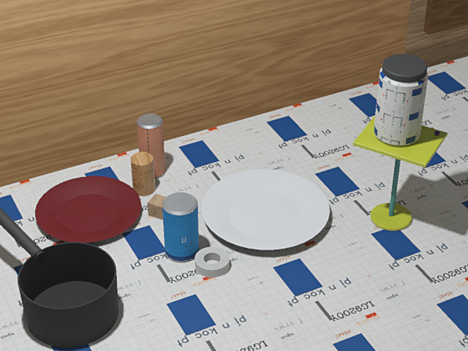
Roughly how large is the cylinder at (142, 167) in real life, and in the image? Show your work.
Real size ≈ 9.1 cm
Opposite edges: (141, 152), (144, 195)
Size in pixels = √((144 - 141)² + (195 - 152)²) = 43 px
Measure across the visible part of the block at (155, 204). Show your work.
Real size ≈ 4.7 cm
Opposite edges: (154, 217), (157, 193)
Size in pixels = √((157 - 154)² + (217 - 193)²) = 24 px
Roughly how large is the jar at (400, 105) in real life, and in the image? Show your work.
Real size ≈ 16.9 cm
Opposite edges: (396, 145), (406, 54)
Size in pixels = √((406 - 396)² + (145 - 54)²) = 92 px
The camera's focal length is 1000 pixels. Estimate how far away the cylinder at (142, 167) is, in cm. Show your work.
Depth = focal length · real size / size in pixels = 1000 · 9.1 / 43 = 211.6 cm
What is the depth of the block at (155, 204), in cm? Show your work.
Depth = focal length · real size / size in pixels = 1000 · 4.7 / 24 = 195.8 cm
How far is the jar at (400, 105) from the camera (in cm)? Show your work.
Depth = focal length · real size / size in pixels = 1000 · 16.9 / 92 = 183.7 cm
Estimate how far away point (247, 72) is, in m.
2.583
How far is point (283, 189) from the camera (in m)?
2.062
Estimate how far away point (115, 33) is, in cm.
233.9
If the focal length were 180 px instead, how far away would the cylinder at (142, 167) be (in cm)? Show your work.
Depth = focal length · real size / size in pixels = 180 · 9.1 / 43 = 38.1 cm
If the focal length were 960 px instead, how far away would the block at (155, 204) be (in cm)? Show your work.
Depth = focal length · real size / size in pixels = 960 · 4.7 / 24 = 188.0 cm
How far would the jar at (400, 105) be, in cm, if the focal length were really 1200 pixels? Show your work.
Depth = focal length · real size / size in pixels = 1200 · 16.9 / 92 = 220.4 cm
